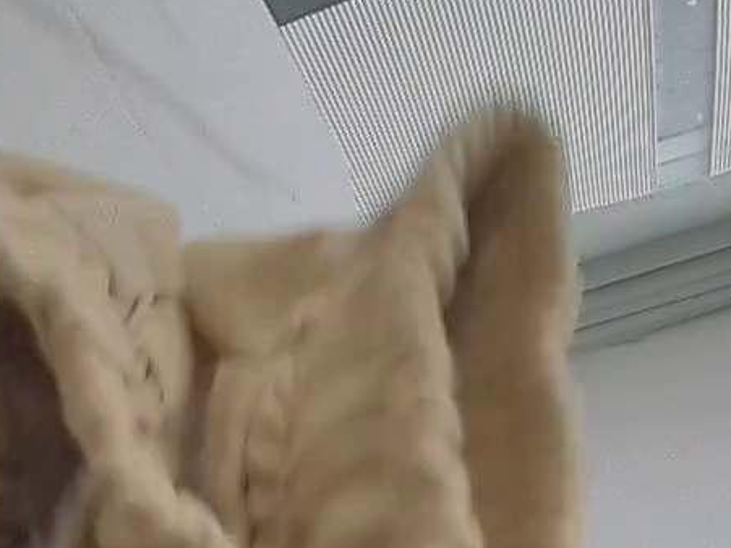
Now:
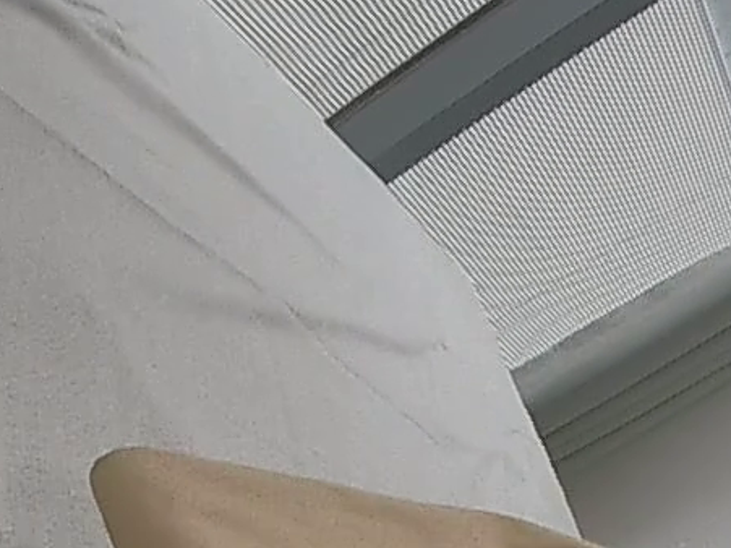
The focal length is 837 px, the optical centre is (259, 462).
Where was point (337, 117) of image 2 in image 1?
out of view
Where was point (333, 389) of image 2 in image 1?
[100, 142]
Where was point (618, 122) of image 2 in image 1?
[528, 35]
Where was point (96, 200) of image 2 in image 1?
out of view
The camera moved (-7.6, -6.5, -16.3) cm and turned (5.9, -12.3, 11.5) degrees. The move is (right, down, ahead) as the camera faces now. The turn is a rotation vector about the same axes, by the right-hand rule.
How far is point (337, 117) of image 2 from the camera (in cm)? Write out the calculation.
In image 1: out of view, so can't triangulate
Depth by eye ≈ 140.8 cm
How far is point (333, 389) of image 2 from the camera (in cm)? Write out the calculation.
In image 1: (100, 142)
Lens distortion: too large to triangulate
Depth by eye ≈ 63.8 cm
